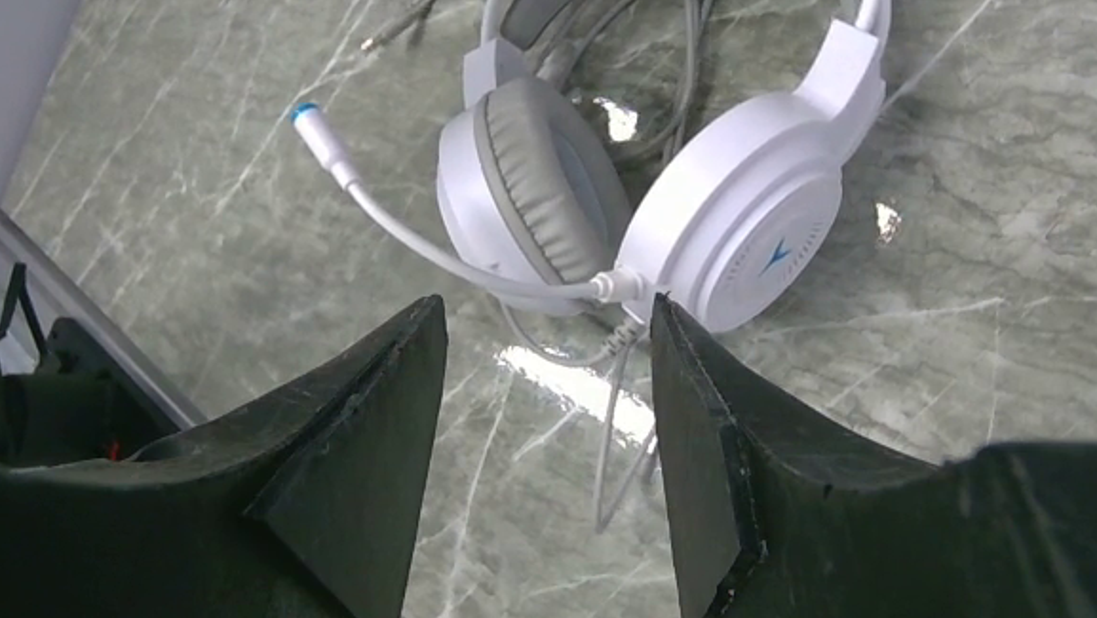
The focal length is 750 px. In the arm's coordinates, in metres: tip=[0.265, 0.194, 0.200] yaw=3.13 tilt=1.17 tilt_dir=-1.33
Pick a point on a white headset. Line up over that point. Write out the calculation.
White headset: at (736, 215)
Spot straight below the gripper: (800, 353)
Gap right in the image ≈ 0.005 m (measured in the arm's xy plane; from this camera angle, the point appears left of the landing spot)
Gap up in the image ≈ 0.041 m
Image right, in the arm's axes = (cos(yaw), sin(yaw)) = (cos(3.13), sin(3.13)) = (-1.000, 0.012)
Image up, in the arm's axes = (-sin(yaw), cos(yaw)) = (-0.012, -1.000)
Move = gap right · image right + gap up · image up = 0.005 · (-1.000, 0.012) + 0.041 · (-0.012, -1.000) = (-0.005, -0.041) m
Target = tip + move = (0.265, 0.194) + (-0.005, -0.041) = (0.260, 0.153) m
Distance to move = √((-0.005)² + (-0.041)²) = 0.041 m
Lined up to begin with (within 0.02 m)? 0.041 ≥ 0.02, so no
